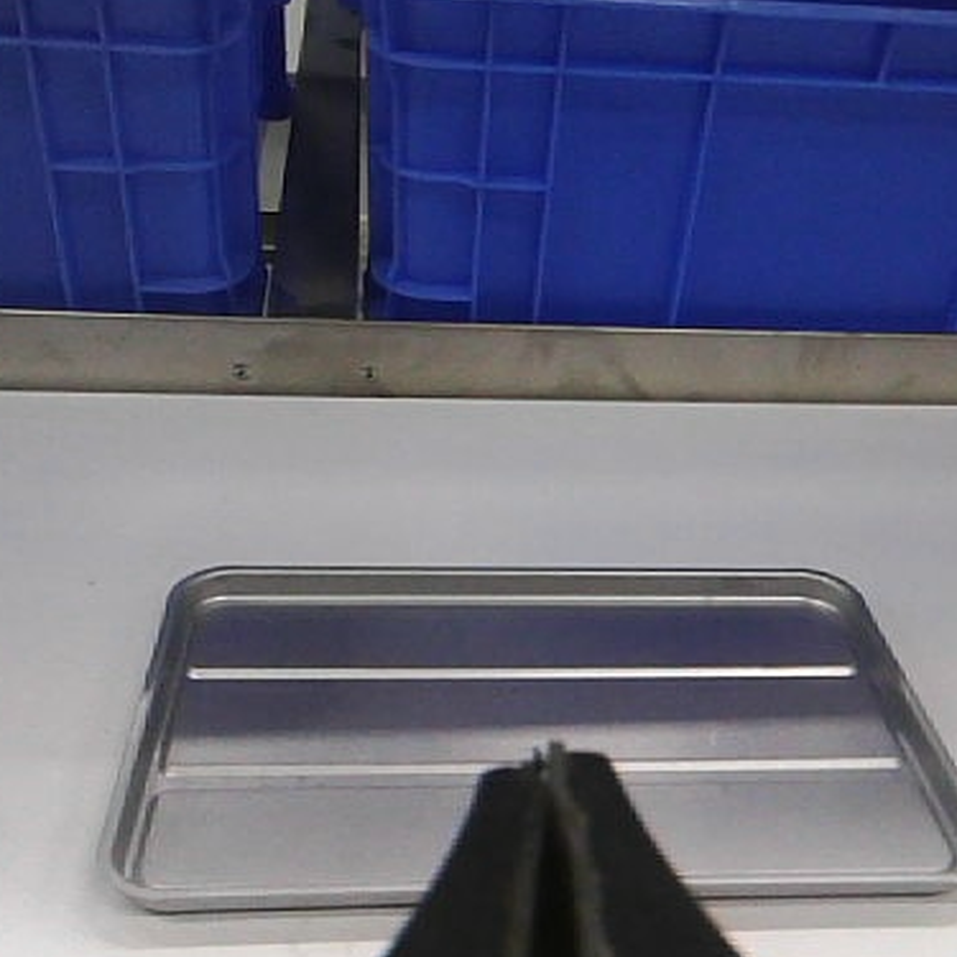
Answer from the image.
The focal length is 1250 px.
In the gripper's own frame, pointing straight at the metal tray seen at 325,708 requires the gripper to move down.
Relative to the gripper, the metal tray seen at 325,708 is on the left.
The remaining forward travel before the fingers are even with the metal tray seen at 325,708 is 24.4 cm.
